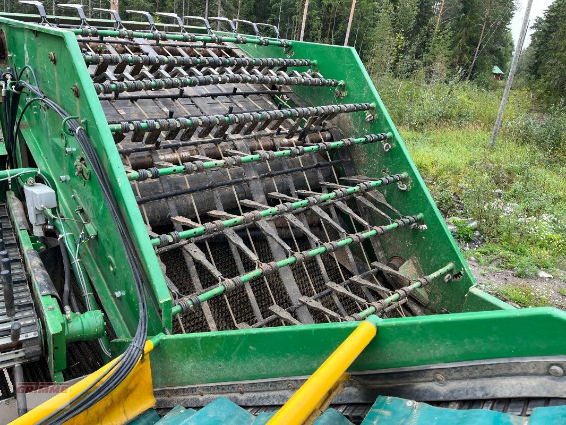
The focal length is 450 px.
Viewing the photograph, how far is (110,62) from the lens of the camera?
9.42ft

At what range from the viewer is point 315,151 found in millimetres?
3357

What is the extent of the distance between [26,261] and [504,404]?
2.36m

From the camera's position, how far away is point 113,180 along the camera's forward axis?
2.17 metres

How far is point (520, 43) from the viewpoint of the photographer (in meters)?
9.77

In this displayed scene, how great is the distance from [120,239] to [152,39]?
197 cm

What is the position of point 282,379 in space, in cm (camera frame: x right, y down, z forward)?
(0, 62, 168)

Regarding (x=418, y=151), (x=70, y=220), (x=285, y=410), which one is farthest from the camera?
(x=418, y=151)

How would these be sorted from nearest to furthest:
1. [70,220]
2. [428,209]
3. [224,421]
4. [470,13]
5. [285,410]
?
[285,410] < [224,421] < [70,220] < [428,209] < [470,13]

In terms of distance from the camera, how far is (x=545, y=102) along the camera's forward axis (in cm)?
1781

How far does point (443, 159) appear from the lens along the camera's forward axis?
30.9ft

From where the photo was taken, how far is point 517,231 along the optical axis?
6082 mm

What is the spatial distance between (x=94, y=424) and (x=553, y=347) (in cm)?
148

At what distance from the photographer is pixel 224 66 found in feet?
10.9

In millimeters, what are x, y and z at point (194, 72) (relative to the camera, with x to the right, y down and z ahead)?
(-706, -1118, 3596)

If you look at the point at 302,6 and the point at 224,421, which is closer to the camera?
the point at 224,421

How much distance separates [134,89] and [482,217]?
17.4ft

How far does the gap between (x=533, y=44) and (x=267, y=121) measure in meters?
35.1

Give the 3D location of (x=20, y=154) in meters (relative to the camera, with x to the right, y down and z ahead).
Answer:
(-2.11, -0.46, 3.62)

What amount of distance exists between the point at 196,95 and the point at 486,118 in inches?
501

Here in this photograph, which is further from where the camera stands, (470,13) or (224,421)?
(470,13)

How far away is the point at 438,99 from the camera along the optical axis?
15.1 m

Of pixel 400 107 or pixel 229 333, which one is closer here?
pixel 229 333
